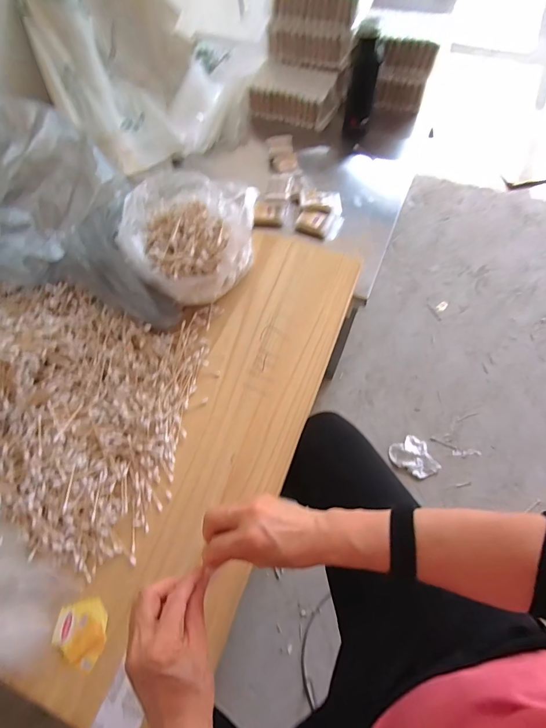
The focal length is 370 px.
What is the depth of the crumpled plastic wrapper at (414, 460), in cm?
101.2
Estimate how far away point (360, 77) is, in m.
0.82
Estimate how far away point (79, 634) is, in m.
0.47
